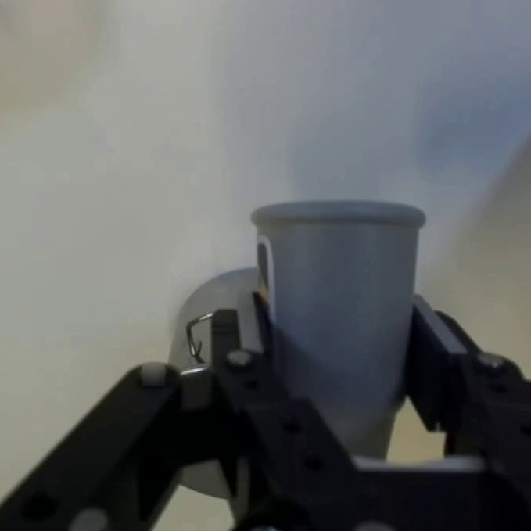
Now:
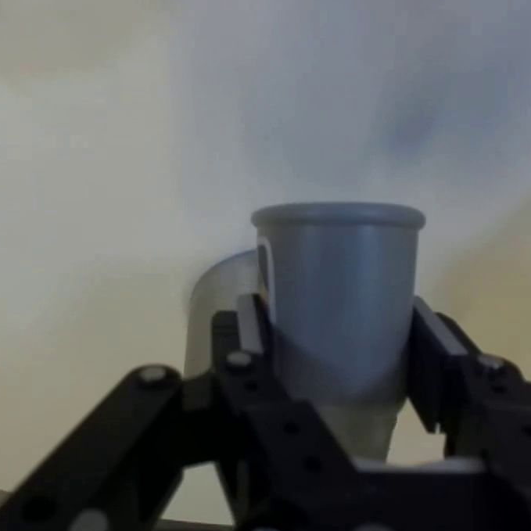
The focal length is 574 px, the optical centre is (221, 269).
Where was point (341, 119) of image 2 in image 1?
[284, 127]
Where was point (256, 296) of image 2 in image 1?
on the gripper
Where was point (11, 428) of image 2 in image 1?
hidden
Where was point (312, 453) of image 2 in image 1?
on the gripper
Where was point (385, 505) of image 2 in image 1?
on the gripper
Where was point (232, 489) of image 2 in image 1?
on the gripper
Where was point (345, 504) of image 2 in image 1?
on the gripper
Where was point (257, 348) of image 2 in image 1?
on the gripper
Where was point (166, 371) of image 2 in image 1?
on the gripper
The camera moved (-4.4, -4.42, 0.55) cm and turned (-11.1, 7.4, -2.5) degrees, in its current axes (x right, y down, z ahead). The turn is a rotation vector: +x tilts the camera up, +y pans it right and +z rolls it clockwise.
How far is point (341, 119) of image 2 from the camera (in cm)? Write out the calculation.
Match in image 1: (284, 127)
Lens distortion: small
Without the rotation = (284, 127) rotated by (11.1, -7.4, 2.5) degrees = (220, 4)
Shift in x = 220 - 341 = -121 px
Pixels from centre = 220 - 221 = -1 px
Depth = (focal length * move right - pixels from centre * move ahead) / shift = (574 * (-4.4) - (-1) * 0.55) / (-121) = (-2525.6 - (-0.55)) / (-121) = -2525.05 / (-121) = 20.9 cm
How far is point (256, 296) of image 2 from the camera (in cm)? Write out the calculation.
Match in image 1: it moves with the camera, so can't triangulate
Depth ~ 16.4 cm
